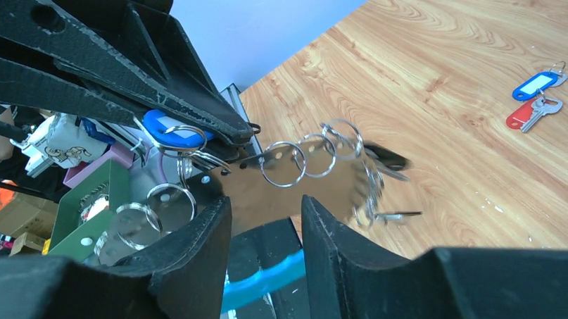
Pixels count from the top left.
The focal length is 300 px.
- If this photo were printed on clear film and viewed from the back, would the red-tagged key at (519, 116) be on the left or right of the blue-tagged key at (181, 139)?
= left
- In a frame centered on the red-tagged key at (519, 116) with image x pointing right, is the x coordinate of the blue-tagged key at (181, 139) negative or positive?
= negative
